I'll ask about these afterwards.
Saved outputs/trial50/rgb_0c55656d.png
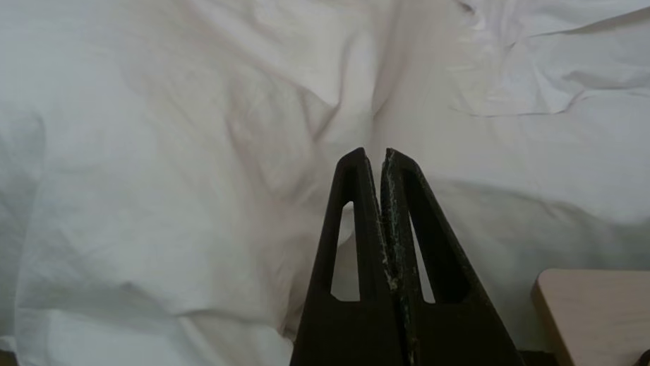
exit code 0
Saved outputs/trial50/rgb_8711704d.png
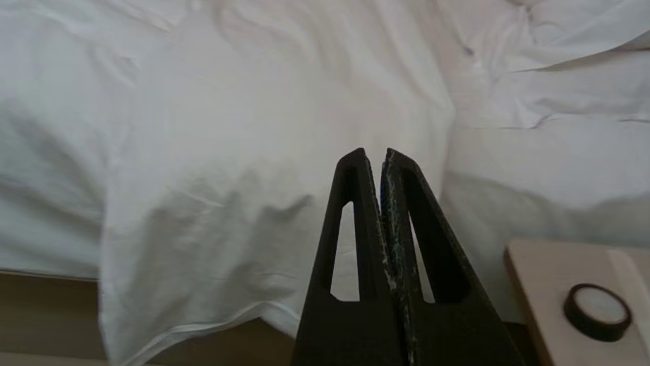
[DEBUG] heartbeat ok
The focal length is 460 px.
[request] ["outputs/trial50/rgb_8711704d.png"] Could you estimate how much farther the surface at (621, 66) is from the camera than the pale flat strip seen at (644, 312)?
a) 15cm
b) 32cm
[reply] a
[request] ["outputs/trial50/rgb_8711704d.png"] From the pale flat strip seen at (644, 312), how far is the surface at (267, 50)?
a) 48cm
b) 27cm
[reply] a
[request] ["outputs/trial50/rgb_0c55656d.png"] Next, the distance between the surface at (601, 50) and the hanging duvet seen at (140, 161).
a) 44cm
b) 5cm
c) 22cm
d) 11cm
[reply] a
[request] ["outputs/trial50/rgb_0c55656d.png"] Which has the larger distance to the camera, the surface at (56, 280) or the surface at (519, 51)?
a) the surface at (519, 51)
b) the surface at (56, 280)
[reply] a
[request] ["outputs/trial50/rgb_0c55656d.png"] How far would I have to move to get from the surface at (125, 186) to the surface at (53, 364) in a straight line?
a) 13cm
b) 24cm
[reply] a
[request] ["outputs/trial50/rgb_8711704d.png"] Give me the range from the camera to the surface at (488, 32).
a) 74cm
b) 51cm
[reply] a
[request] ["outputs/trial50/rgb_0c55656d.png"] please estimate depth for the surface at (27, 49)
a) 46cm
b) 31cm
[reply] b
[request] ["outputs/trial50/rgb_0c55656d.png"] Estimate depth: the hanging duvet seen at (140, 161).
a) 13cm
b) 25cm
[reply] b
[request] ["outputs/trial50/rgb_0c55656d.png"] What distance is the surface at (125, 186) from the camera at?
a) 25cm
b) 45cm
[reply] a
